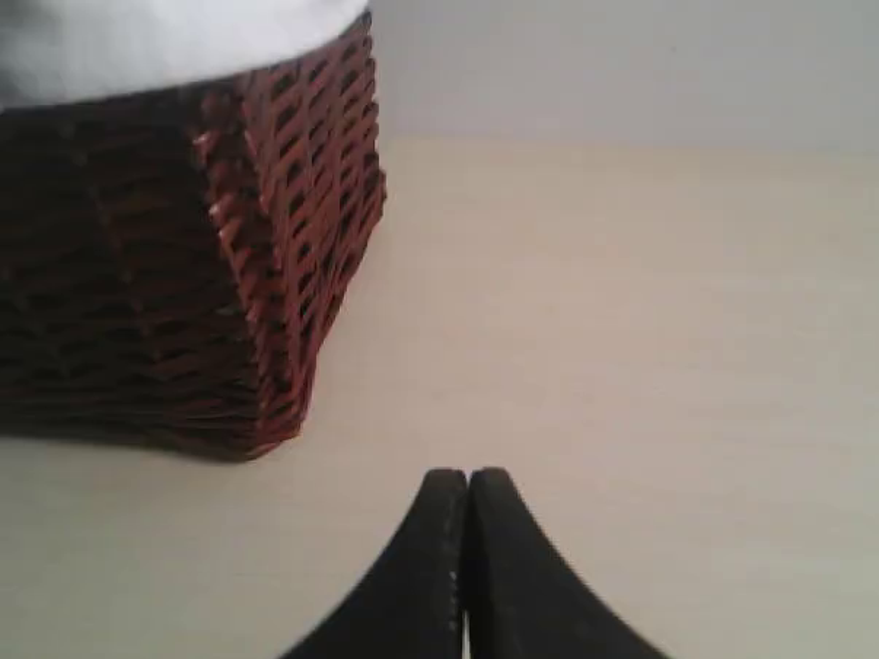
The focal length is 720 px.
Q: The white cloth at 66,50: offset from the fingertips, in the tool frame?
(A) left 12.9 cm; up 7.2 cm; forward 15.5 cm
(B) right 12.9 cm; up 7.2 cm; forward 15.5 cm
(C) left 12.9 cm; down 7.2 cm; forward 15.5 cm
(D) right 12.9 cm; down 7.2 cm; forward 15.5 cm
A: A
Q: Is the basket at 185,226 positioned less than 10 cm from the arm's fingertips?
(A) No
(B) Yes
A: A
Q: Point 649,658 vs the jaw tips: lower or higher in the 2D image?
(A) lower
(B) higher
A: A
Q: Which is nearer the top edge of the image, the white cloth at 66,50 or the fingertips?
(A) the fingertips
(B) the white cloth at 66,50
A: B
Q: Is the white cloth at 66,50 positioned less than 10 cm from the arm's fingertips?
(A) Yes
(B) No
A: B
